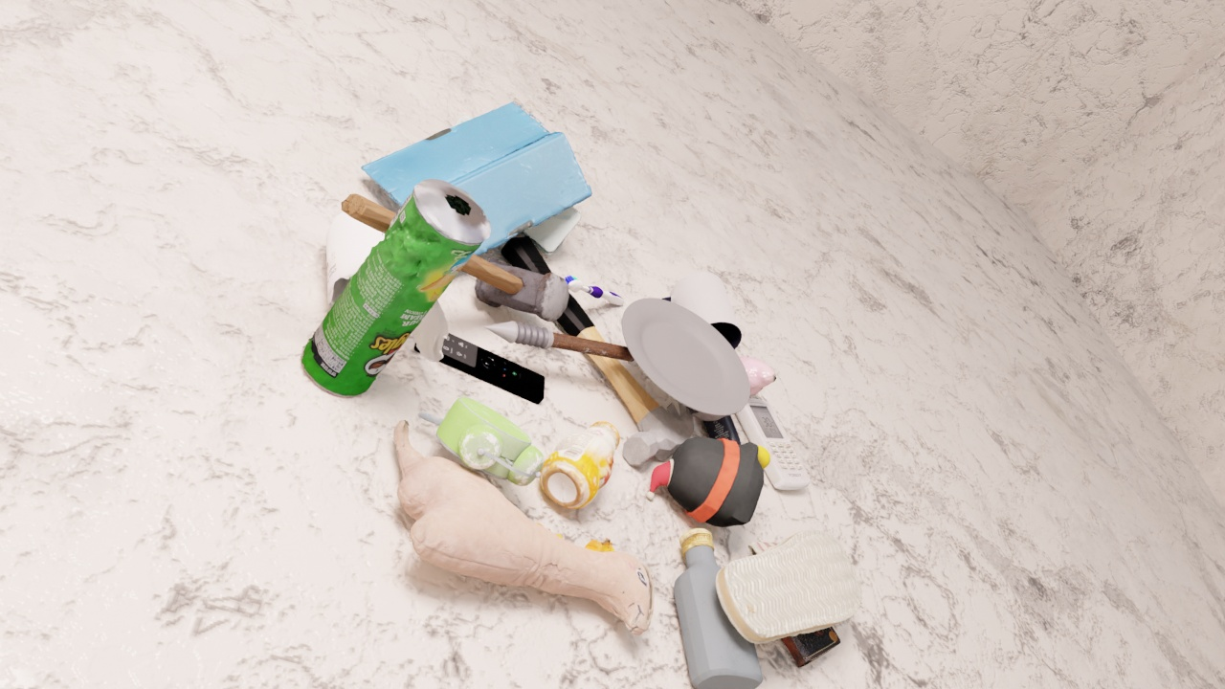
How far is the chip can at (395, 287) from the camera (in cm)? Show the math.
Opposite edges: (467, 194), (318, 384)
Real size across the line of sight: about 21.0 cm
Apparent size = sqrt((467 - 318)^2 + (384 - 194)^2) = 241 px
Focal length: about 880 px
Depth = focal length * real size / apparent size = 880 * 21.0 / 241 = 76.7 cm
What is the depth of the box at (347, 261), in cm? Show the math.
Opposite edges: (325, 250), (448, 323)
Real size across the line of sight: about 14.1 cm
Apparent size = sqrt((448 - 325)^2 + (323 - 250)^2) = 143 px
Depth = focal length * real size / apparent size = 880 * 14.1 / 143 = 86.8 cm
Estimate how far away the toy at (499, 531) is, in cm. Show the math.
Opposite edges: (399, 481), (648, 628)
Real size across the line of sight: about 26.1 cm
Apparent size = sqrt((648 - 399)^2 + (628 - 481)^2) = 289 px
Depth = focal length * real size / apparent size = 880 * 26.1 / 289 = 79.5 cm
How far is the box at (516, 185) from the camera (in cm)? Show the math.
Opposite edges: (482, 246), (591, 190)
Real size across the line of sight: about 15.9 cm
Apparent size = sqrt((591 - 482)^2 + (246 - 190)^2) = 123 px
Depth = focal length * real size / apparent size = 880 * 15.9 / 123 = 113.8 cm
